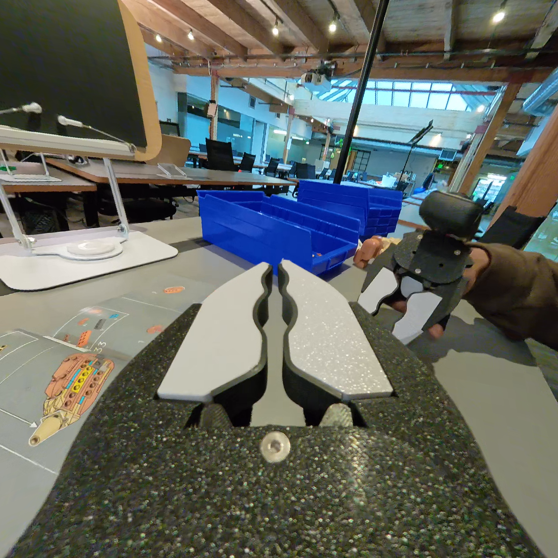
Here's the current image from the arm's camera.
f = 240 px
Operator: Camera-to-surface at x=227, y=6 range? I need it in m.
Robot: 4.306
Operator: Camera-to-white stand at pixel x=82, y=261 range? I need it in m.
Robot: 0.362
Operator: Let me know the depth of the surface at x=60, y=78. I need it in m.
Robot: 0.339
